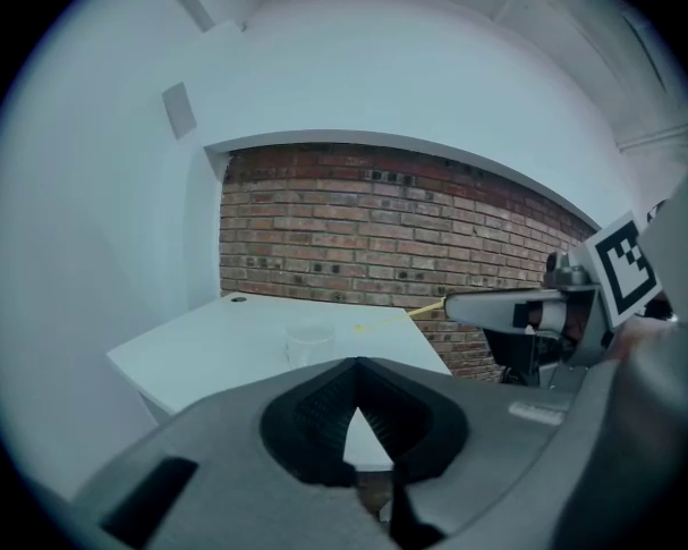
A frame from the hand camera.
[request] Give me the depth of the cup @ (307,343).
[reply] 27.2 cm
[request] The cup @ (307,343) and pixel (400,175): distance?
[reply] 70.8 cm
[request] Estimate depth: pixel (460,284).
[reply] 69.0 cm
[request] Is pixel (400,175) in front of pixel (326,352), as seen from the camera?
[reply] no
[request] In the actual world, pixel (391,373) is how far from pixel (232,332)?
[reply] 47.6 cm
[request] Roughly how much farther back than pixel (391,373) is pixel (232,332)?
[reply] 32.7 cm
